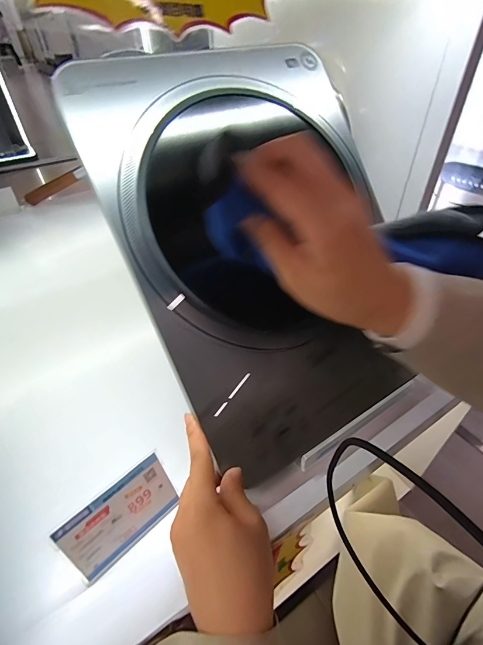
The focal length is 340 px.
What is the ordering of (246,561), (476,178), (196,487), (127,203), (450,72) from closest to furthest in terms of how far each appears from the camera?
(246,561) < (196,487) < (127,203) < (450,72) < (476,178)

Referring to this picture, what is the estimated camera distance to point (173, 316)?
0.301m

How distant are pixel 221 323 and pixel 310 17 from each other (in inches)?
21.17

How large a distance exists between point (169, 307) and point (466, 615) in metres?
0.471

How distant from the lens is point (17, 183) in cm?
83.2

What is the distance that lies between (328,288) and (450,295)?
0.288 feet

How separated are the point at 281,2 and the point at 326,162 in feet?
1.717

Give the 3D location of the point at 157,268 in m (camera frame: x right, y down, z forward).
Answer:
(-0.074, -0.048, 0.298)

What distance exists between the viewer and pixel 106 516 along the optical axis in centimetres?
28.3

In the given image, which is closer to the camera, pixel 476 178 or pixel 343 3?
pixel 343 3

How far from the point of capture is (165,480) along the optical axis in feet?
1.033

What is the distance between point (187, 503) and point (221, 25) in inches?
13.29

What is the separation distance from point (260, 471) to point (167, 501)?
0.301ft

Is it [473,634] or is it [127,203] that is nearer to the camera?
[127,203]

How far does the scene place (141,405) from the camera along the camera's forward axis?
0.621 meters

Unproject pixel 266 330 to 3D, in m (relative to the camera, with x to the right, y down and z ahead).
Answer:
(0.025, 0.008, 0.336)

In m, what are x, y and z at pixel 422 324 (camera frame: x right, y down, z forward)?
(0.130, 0.001, 0.242)

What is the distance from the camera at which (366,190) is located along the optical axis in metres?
0.402

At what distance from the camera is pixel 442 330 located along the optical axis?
0.245m

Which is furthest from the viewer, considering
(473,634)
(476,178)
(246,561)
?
(476,178)

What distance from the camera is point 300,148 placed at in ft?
0.661

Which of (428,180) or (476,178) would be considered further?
(476,178)

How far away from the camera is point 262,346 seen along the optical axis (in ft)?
1.086
